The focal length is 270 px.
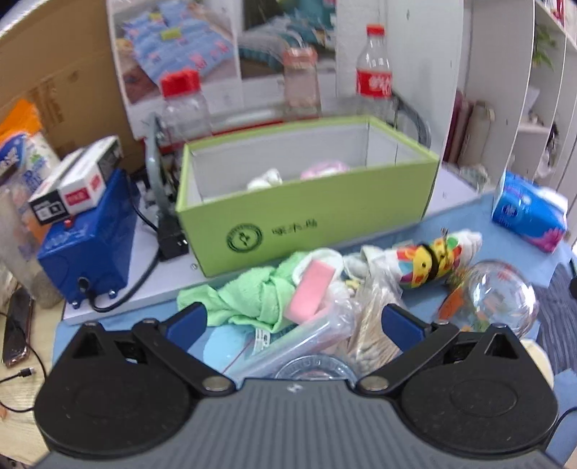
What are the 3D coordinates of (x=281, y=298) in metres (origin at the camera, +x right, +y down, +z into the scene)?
(-0.012, 0.048, 0.215)

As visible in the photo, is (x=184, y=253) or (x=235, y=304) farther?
(x=184, y=253)

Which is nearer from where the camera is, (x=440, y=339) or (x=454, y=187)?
(x=440, y=339)

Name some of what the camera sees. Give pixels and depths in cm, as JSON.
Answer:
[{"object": "green box", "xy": [307, 213], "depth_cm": 25.6}, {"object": "green towel", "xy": [249, 294], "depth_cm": 21.6}]

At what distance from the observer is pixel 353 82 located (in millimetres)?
498

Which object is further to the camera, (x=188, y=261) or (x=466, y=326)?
(x=188, y=261)

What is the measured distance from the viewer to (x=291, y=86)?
13.87 inches

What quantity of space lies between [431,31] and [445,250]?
398mm

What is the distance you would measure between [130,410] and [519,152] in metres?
1.163

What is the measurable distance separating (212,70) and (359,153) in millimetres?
286

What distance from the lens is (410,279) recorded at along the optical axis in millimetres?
234

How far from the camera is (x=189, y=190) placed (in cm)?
26.0

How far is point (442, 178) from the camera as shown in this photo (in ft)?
1.337

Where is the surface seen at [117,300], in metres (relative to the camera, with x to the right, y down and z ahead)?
(-0.203, 0.069, 0.249)

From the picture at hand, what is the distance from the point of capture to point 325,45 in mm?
416

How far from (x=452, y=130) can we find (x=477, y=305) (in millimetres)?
669

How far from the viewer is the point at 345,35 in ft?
1.375

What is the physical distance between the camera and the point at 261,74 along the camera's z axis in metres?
0.415
